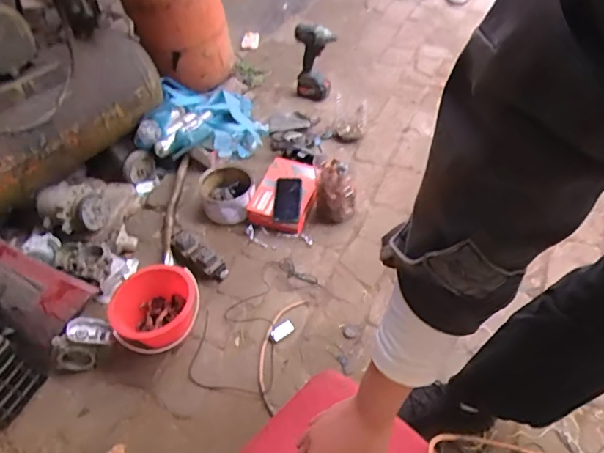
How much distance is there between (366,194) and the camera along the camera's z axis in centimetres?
135.7

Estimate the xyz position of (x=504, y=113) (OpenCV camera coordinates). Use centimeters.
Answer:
(12.1, -6.8, 28.3)

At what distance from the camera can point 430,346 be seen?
1.355 feet

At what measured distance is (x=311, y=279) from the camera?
113.8 cm

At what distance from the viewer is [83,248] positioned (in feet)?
3.517

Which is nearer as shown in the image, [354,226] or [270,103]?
[354,226]

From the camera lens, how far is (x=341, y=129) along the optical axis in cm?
149.1

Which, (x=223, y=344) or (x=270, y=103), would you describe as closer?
(x=223, y=344)

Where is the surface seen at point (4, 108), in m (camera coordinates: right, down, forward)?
(-0.595, -0.235, 0.948)

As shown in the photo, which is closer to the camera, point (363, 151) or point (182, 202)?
point (182, 202)

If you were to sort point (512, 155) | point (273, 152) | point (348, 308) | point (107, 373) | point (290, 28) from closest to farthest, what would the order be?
point (512, 155) → point (107, 373) → point (348, 308) → point (273, 152) → point (290, 28)

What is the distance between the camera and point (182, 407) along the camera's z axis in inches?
37.37

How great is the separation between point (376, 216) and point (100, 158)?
74.4 centimetres

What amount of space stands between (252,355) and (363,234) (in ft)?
1.389

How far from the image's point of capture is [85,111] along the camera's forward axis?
1.129 metres

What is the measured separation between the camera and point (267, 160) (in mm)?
1421

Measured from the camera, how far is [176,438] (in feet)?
3.010

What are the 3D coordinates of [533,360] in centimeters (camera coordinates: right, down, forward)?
(40.4, 23.3, 82.8)

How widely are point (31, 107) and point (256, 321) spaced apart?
0.656 metres

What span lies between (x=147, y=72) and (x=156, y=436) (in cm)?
87.1

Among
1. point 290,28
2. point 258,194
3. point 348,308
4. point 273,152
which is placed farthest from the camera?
point 290,28

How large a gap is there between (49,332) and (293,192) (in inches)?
25.76

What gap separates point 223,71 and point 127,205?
64.2 cm
